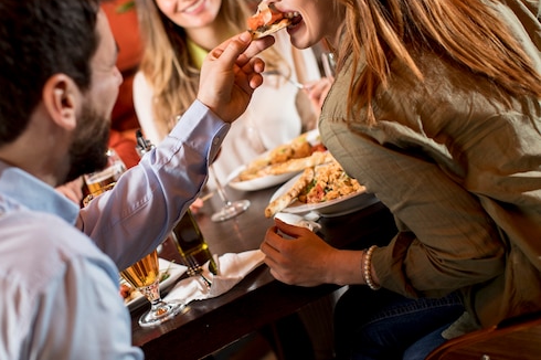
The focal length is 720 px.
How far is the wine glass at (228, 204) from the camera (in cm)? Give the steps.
Opposite edges: (213, 165), (213, 221)
True size ≈ 15.9 cm
Size in pixels = 221 - 165 = 56 px
Depth = focal length · true size / size in pixels = 720 · 15.9 / 56 = 204.4 cm
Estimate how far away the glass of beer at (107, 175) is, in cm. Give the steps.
Opposite edges: (122, 160), (83, 204)
True size ≈ 15.3 cm
Size in pixels = √((122 - 83)² + (204 - 160)²) = 59 px
Depth = focal length · true size / size in pixels = 720 · 15.3 / 59 = 186.7 cm
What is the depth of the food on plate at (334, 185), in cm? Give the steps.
Opposite edges: (298, 200), (359, 183)
True size ≈ 16.0 cm
Size in pixels = √((359 - 298)² + (200 - 183)²) = 63 px
Depth = focal length · true size / size in pixels = 720 · 16.0 / 63 = 182.9 cm
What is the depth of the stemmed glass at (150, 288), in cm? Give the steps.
Opposite edges: (136, 262), (165, 320)
True size ≈ 14.5 cm
Size in pixels = √((165 - 136)² + (320 - 262)²) = 65 px
Depth = focal length · true size / size in pixels = 720 · 14.5 / 65 = 160.6 cm
